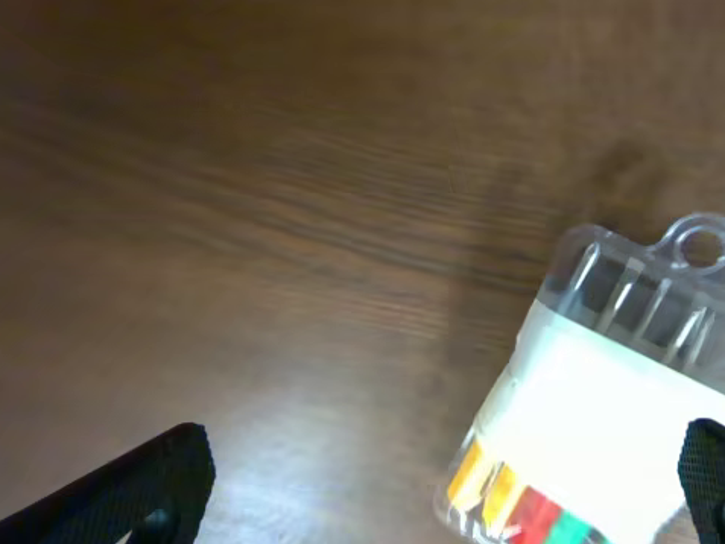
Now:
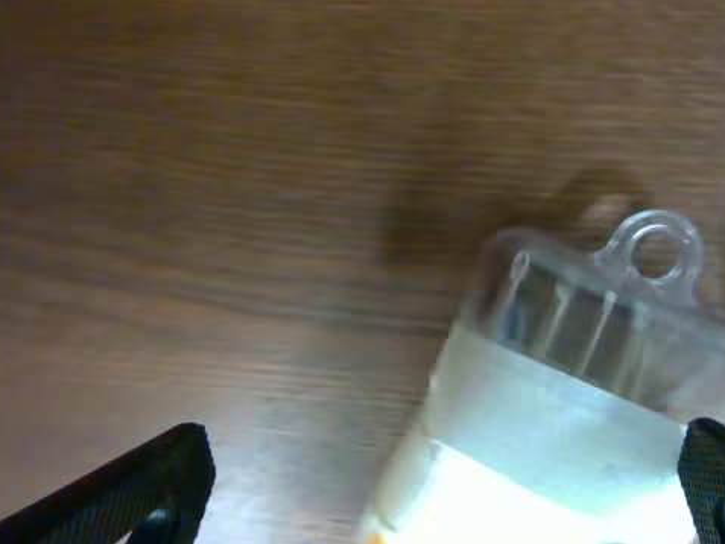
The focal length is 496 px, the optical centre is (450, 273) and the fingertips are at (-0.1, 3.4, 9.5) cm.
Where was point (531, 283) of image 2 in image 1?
[599, 269]
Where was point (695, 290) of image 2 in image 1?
out of view
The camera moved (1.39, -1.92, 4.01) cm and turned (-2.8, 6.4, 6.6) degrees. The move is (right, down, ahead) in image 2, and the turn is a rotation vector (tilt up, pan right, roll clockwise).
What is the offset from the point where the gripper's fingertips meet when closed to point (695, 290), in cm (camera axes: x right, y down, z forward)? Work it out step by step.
In image 1: out of view, so can't triangulate
Depth by eye: about 12.2 cm
Right of the camera = (x - centre x) * depth / focal length = (695 - 450) * 12.2 / 496 = 6.0 cm
Down from the camera = (y - centre y) * depth / focal length = (290 - 273) * 12.2 / 496 = 0.4 cm
From the fingertips = (right, down, depth) - fingertips = (6.0, 0.4, 12.2) - (-0.1, 3.4, 9.5) = (6.1, -3.0, 2.7) cm
Would closing now pinch that exact spot? no
